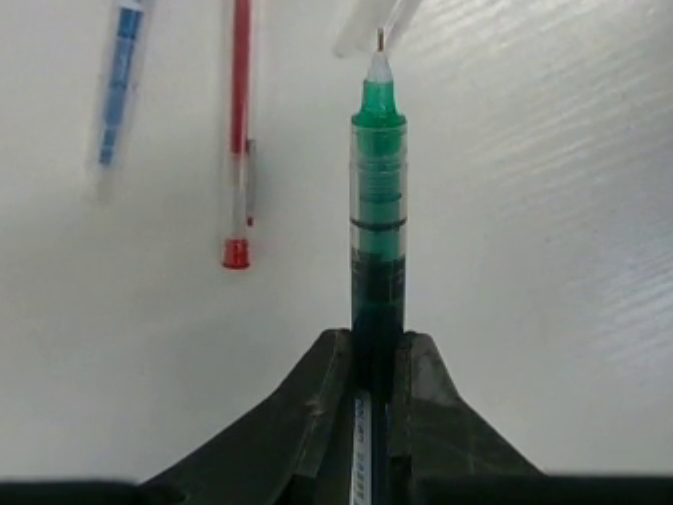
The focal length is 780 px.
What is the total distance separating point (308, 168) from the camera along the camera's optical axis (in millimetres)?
230

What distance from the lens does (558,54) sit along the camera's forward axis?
219mm

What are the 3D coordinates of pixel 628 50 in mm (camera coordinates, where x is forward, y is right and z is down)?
(218, 84, -58)

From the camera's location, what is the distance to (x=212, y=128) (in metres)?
0.229

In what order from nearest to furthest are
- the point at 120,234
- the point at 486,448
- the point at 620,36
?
the point at 486,448
the point at 620,36
the point at 120,234

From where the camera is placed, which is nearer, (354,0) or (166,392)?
(354,0)

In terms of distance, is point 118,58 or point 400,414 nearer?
point 400,414

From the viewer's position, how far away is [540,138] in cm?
22.5

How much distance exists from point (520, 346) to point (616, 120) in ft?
0.242

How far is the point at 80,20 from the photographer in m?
0.225

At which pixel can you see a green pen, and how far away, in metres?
(378, 232), 0.133 metres

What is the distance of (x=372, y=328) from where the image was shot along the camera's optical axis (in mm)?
138

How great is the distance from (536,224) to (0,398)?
17.4 cm

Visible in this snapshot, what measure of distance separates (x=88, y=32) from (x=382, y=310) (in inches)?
5.44

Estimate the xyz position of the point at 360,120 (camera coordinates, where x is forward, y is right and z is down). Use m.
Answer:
(0.129, 0.004, -0.022)

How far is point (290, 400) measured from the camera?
0.107m

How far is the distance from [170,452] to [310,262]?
0.077 m

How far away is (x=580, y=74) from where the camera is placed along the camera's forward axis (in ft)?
0.722
